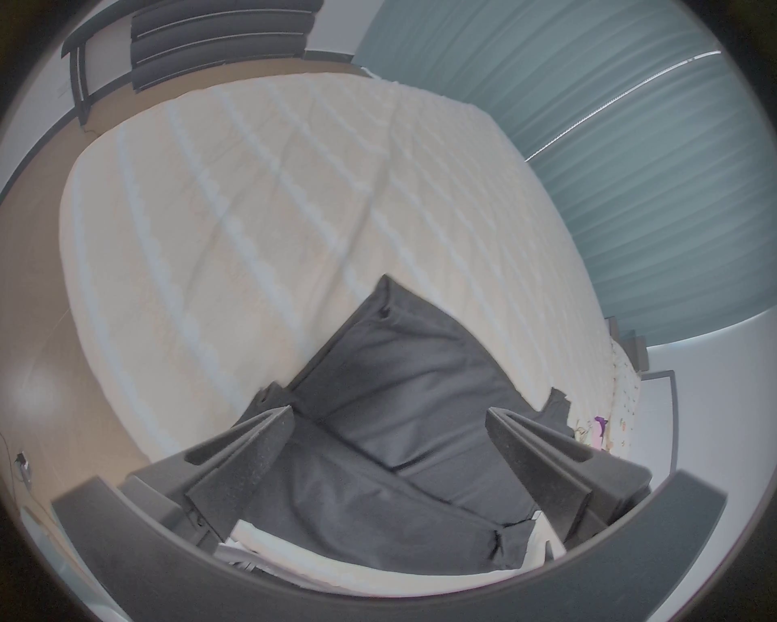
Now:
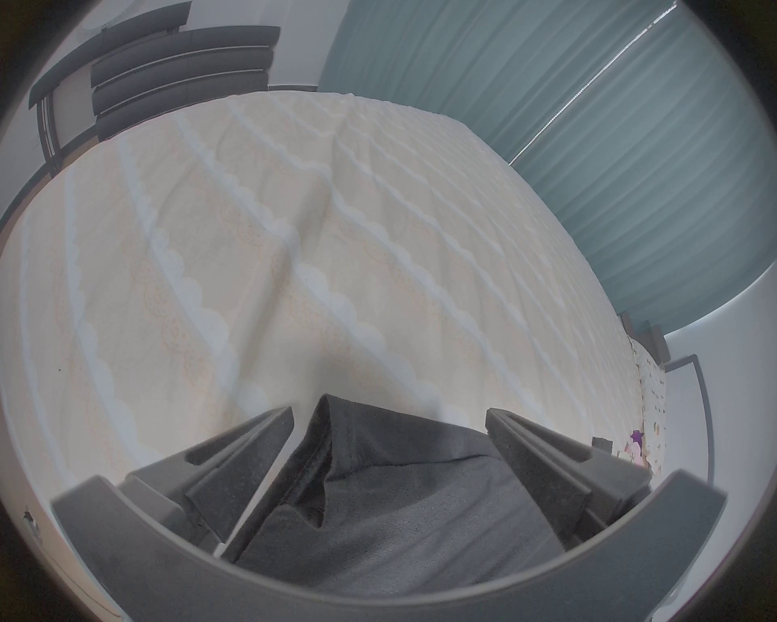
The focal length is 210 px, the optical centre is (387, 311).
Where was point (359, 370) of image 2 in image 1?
[401, 269]
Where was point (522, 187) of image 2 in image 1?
[531, 182]
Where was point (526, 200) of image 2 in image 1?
[531, 194]
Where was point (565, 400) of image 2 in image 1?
[528, 342]
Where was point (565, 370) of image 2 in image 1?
[531, 322]
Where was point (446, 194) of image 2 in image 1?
[461, 181]
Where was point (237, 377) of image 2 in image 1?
[342, 257]
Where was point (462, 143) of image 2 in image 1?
[484, 136]
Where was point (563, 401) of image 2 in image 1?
[526, 341]
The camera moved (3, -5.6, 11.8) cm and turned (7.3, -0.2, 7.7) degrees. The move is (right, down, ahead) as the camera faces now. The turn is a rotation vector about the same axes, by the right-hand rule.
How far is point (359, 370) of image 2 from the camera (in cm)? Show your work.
Same point in image 1: (401, 269)
Lens distortion: small
With the camera's turn undone = (401, 269) rotated by (-7.3, 0.2, -7.7) degrees = (398, 295)
Disparity in y = 295 - 370 = -75 px
Pixels from centre = 295 - 311 = -16 px
Depth = (focal length * move down - pixels from centre * move ahead) / disparity = (210 * (-5.6) - (-16) * 11.8) / (-75) = (-1176 - (-188.8)) / (-75) = -987.2 / (-75) = 13.2 cm
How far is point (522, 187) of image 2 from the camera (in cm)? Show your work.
Same point in image 1: (531, 182)
Lens distortion: too large to triangulate
Estimated depth ~ 62.8 cm
